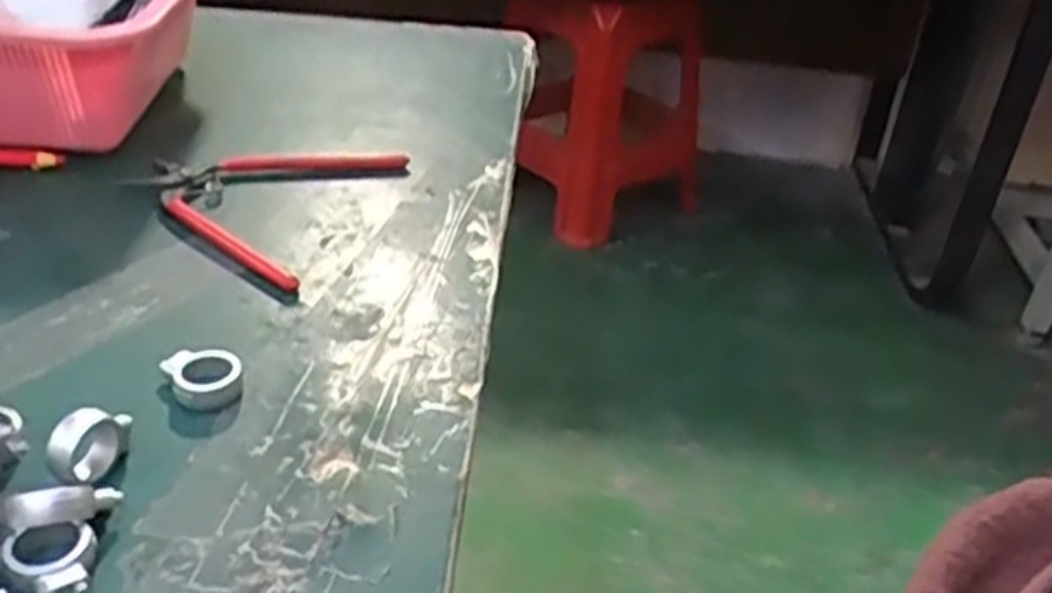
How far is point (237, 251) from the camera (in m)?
0.519
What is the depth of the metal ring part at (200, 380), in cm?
39.1
